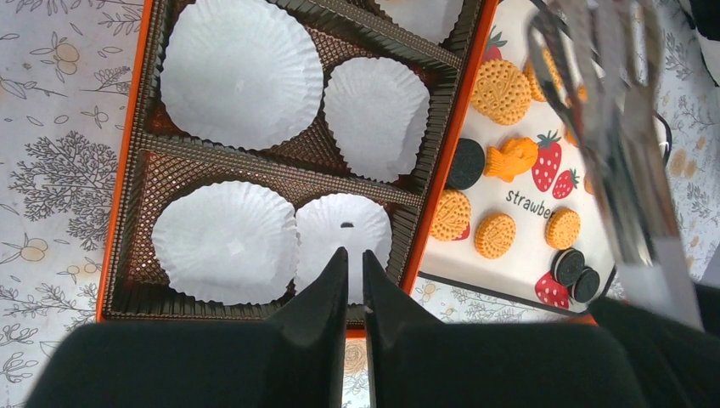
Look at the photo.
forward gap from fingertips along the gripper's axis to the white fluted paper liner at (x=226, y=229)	7.4 cm
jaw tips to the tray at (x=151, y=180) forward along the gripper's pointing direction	7.9 cm
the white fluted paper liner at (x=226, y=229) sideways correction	Left: 9.5 cm
